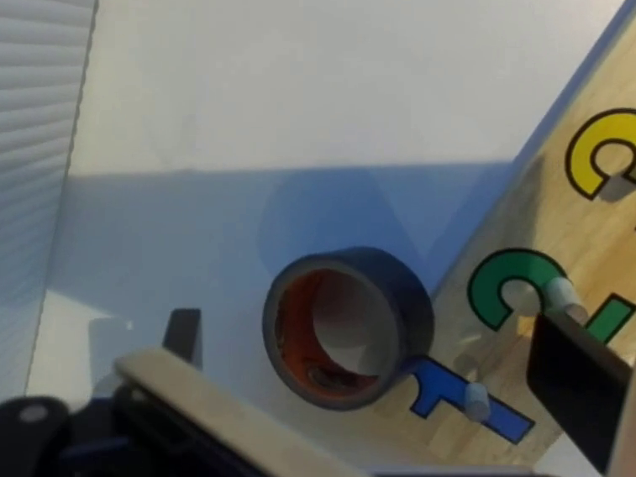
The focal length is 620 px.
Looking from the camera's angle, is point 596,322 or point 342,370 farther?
point 342,370

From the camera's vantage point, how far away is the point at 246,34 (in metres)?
0.195

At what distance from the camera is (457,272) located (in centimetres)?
18.9

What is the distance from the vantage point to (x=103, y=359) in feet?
0.768

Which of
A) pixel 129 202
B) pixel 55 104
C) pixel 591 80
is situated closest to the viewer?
pixel 591 80

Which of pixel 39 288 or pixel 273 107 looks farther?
pixel 39 288

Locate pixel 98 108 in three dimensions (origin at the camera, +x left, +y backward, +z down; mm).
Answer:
(77, -210, -46)

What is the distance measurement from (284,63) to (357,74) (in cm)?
2.3

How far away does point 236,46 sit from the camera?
0.643ft

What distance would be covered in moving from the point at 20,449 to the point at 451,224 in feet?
0.467

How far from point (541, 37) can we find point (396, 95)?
0.042m

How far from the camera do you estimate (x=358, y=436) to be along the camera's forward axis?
0.218m

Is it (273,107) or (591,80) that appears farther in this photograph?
(273,107)

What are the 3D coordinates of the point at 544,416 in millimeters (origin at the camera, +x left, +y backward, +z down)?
(-68, -194, 54)

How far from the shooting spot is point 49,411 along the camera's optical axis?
97 mm

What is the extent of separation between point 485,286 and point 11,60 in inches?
5.87

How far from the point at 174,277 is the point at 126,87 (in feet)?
0.225

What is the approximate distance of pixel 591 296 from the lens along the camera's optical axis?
0.183m

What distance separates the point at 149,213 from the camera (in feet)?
0.707

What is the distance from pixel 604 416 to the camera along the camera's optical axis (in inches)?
5.40

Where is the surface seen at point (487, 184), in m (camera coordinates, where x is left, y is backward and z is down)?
(-0.050, -0.191, -0.016)

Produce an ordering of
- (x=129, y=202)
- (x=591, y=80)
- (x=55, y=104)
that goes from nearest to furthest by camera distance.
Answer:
(x=591, y=80) → (x=55, y=104) → (x=129, y=202)

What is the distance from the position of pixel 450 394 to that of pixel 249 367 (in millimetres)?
70
